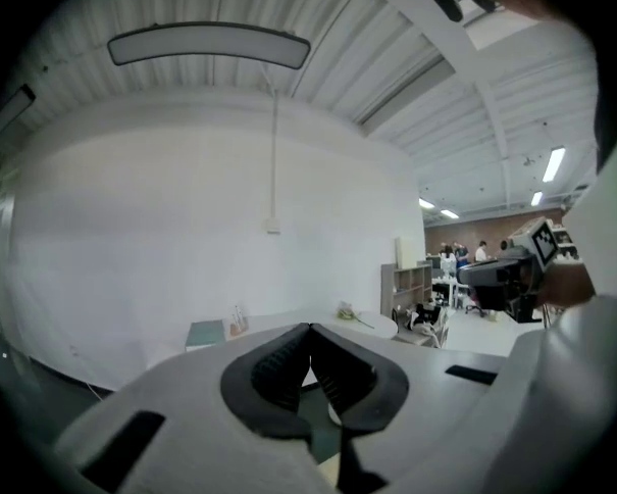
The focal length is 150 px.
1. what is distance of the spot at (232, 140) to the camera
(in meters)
It's about 0.92 meters away.
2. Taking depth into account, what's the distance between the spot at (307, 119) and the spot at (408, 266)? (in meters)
About 1.86 meters.
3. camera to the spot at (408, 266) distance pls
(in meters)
1.57 meters, roughly.
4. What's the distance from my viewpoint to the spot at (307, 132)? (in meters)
Approximately 1.20 meters.
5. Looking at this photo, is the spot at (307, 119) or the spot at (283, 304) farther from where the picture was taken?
That's the spot at (307, 119).
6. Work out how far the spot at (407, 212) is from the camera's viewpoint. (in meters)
1.74 meters, roughly.
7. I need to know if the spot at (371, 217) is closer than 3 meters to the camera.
yes
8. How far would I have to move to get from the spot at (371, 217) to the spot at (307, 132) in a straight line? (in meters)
About 1.00 meters apart.
